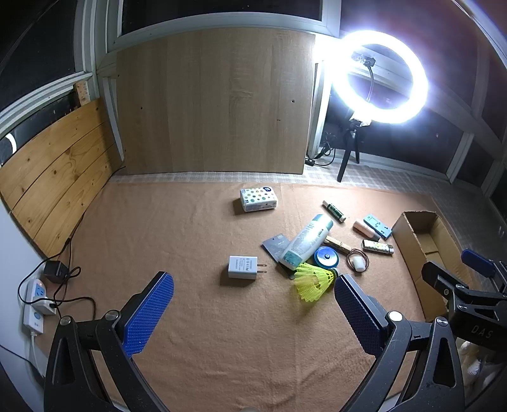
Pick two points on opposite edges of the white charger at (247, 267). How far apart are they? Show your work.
Actual span ≈ 3.7 cm
Opposite edges: (247, 278), (248, 256)
Apparent span = √((248 − 247)² + (278 − 256)²) = 22 px
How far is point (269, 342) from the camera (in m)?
0.24
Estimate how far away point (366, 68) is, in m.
0.35
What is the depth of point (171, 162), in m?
0.51
